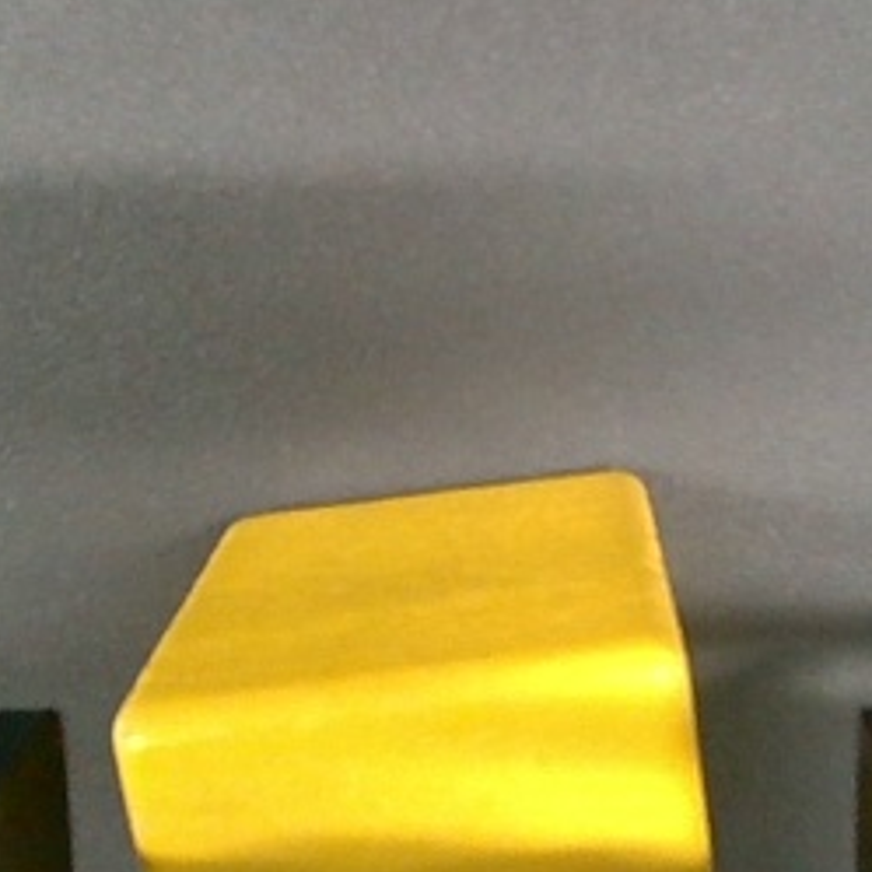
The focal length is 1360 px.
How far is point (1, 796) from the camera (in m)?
0.135
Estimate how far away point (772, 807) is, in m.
0.169
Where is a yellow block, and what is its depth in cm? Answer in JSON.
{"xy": [411, 765], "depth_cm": 11.1}
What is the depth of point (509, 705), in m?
0.111
